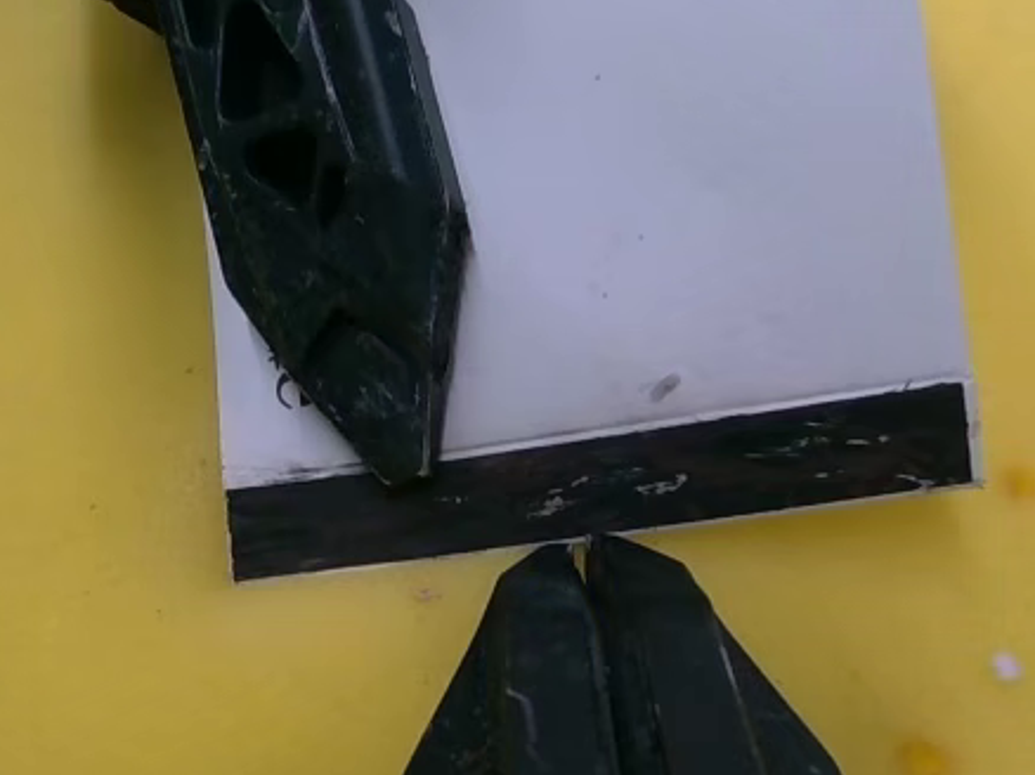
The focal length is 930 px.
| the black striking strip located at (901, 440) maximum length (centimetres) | 8 |
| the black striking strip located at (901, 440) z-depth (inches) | 4 |
